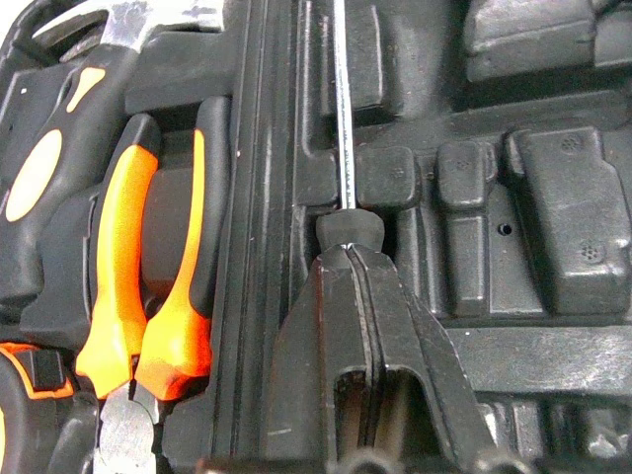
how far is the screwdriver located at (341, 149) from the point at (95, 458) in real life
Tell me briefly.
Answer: I'd say 10.6 centimeters.
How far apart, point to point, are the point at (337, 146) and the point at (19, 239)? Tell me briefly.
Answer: Best guess: 11.2 centimeters.
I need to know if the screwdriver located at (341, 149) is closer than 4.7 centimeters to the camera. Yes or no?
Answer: No
